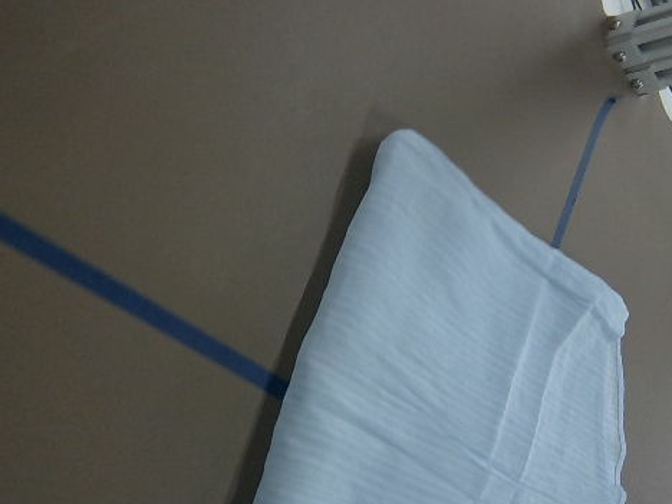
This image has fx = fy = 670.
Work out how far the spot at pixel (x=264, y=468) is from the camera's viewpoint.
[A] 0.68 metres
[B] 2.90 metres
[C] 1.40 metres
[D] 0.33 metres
D
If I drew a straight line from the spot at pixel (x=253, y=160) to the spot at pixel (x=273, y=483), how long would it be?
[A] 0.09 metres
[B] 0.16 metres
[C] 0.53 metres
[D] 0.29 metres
B
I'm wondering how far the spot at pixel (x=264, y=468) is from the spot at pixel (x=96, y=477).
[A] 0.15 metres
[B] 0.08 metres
B
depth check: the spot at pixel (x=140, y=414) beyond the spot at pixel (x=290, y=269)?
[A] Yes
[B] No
B
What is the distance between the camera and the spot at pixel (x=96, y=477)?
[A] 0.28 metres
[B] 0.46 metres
A
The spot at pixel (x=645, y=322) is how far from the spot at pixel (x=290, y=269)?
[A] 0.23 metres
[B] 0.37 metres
B
